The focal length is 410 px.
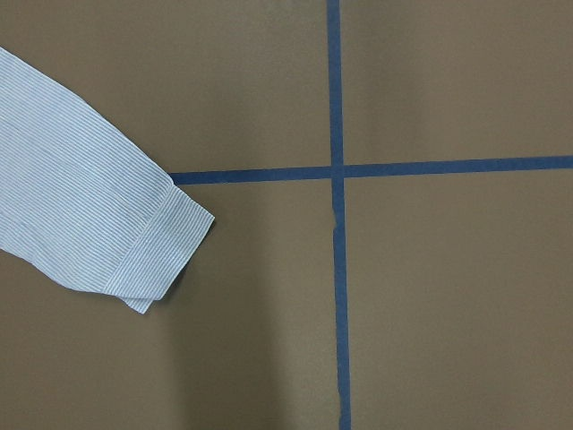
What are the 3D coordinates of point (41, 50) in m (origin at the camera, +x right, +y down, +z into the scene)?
(-0.202, -0.134, 0.338)

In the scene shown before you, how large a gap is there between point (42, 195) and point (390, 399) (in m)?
0.334

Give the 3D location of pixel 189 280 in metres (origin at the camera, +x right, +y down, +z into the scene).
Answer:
(-0.081, 0.056, 0.343)

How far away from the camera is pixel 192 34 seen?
0.331 meters

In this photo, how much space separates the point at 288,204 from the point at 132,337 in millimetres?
172

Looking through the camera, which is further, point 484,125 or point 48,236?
point 48,236

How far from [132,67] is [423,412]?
14.47 inches

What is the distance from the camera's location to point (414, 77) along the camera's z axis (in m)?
0.323

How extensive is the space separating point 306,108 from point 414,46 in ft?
0.317

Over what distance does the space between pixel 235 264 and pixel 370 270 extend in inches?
4.30

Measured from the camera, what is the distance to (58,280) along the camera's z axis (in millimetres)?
344

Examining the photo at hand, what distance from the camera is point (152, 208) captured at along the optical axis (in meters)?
0.341

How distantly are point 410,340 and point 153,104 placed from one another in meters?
0.283

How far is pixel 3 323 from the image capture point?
353mm

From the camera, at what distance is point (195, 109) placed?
33.4 cm

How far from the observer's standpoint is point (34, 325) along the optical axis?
35.2 centimetres

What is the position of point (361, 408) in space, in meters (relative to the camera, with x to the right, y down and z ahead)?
(0.061, 0.161, 0.341)

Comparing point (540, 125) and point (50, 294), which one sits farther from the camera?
point (50, 294)

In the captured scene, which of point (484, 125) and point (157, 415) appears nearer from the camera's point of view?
point (484, 125)

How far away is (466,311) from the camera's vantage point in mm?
331

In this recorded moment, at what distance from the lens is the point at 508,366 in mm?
332
